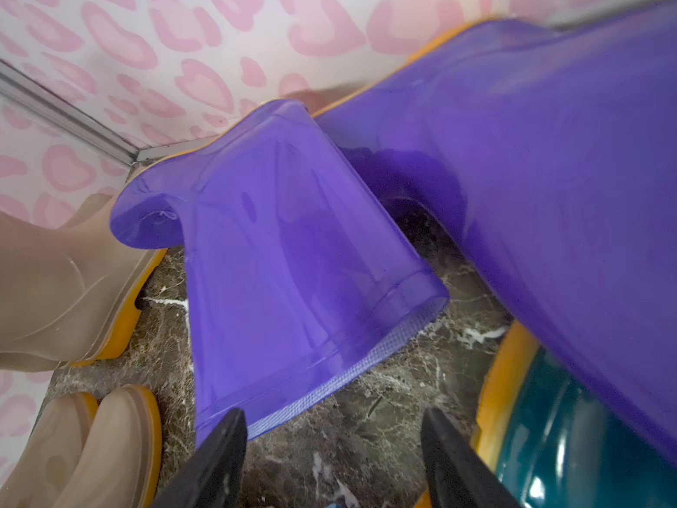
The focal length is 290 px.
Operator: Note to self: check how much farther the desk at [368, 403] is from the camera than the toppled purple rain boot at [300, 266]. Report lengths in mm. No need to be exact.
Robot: 50 millimeters
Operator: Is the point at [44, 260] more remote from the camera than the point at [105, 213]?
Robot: nope
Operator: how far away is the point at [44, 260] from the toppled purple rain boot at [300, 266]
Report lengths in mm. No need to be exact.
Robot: 298 millimeters
